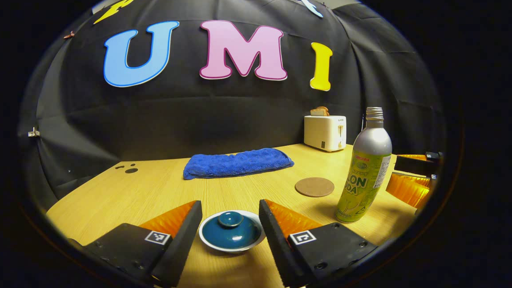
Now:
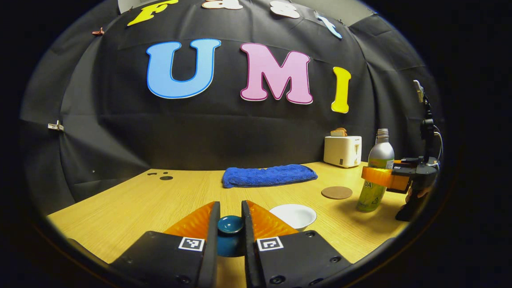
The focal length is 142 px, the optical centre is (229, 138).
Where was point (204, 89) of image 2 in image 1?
[159, 72]
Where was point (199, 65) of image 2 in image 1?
[154, 48]
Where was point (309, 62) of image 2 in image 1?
[283, 36]
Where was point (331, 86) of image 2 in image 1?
[309, 62]
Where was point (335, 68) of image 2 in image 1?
[313, 44]
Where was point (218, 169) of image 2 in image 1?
[186, 157]
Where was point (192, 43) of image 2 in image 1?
[149, 28]
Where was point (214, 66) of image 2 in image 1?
[170, 47]
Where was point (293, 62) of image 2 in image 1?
[263, 36]
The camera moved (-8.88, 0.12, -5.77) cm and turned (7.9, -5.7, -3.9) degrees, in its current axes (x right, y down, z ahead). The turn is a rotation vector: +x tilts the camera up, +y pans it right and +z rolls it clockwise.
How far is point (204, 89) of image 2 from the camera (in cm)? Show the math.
Same point in image 1: (159, 72)
Lens distortion: too large to triangulate
Estimated depth ≈ 53.7 cm
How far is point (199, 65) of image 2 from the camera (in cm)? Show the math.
Same point in image 1: (154, 48)
Lens distortion: too large to triangulate
Estimated depth ≈ 51.2 cm
